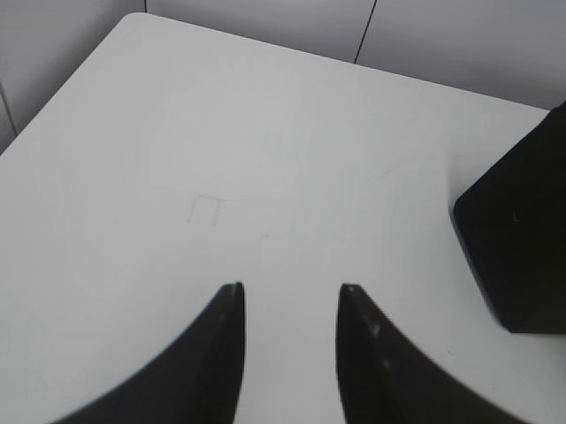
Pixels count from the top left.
Please report the distance between the lens and the spot at pixel column 134, row 248. (in inches) Round it.
Answer:
14
Is the spot at pixel column 307, row 328 less than 20 inches from the camera?
Answer:
Yep
Would the spot at pixel column 242, row 253 be farther from the viewpoint than the spot at pixel column 3, row 124?
Answer:
Nope
